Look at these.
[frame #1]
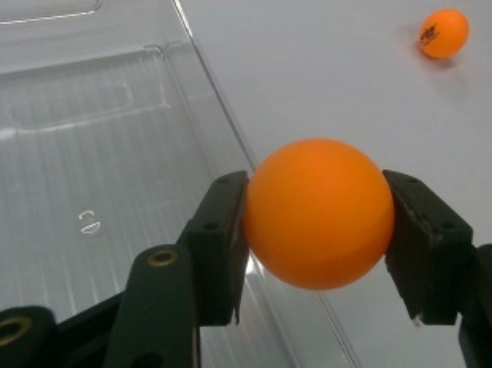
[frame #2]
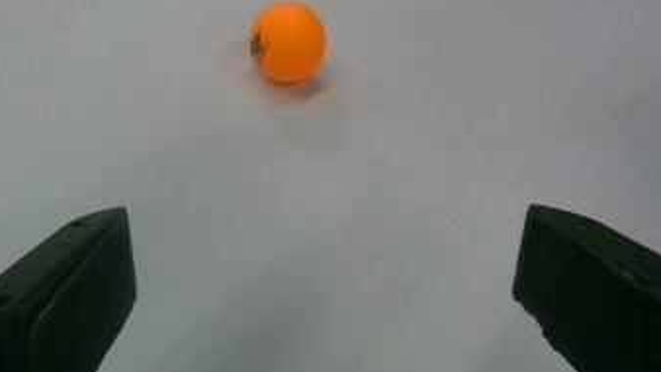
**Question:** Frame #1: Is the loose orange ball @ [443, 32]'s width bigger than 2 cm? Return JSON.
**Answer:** {"result": true}

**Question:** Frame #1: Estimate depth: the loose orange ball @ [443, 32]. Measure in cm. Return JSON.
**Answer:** {"result_cm": 28.6}

